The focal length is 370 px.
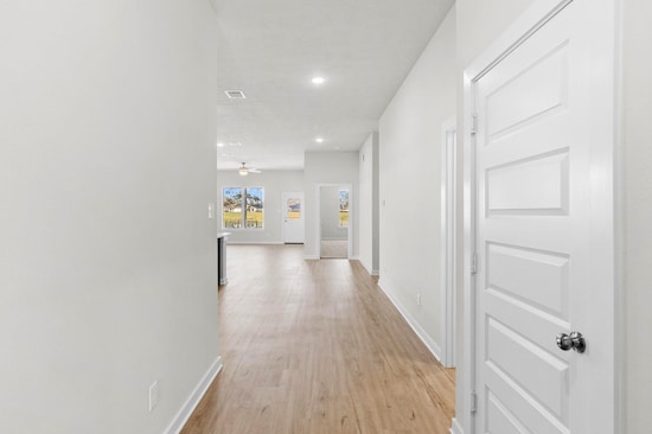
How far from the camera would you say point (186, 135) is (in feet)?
7.57

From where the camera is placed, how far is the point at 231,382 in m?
2.82

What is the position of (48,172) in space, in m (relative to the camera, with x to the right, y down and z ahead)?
(-0.85, -0.14, 1.11)

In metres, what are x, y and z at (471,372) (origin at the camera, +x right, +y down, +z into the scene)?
(0.76, 0.82, 1.99)

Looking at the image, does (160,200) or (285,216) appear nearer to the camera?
(160,200)

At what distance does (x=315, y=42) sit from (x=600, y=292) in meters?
3.16

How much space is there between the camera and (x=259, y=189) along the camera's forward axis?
14303mm

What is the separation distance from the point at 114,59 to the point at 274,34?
2.19 m

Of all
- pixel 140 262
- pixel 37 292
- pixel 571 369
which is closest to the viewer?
pixel 37 292

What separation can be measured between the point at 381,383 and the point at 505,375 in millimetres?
1358

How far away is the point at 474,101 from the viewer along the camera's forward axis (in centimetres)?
196

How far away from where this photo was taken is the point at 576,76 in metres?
1.22

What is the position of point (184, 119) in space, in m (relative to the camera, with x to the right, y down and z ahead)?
(-0.88, -0.60, 2.27)

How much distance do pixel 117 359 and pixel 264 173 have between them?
13.0 m

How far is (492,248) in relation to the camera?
5.89 ft

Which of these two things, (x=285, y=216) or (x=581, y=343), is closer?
(x=581, y=343)

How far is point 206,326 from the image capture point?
2.73 meters

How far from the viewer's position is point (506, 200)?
1.66m

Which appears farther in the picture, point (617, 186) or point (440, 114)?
point (440, 114)

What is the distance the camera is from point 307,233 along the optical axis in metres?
10.2

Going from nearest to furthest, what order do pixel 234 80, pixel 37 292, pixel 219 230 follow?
pixel 37 292 → pixel 234 80 → pixel 219 230

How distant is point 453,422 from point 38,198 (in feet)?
7.67

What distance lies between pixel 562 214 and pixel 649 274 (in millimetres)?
350
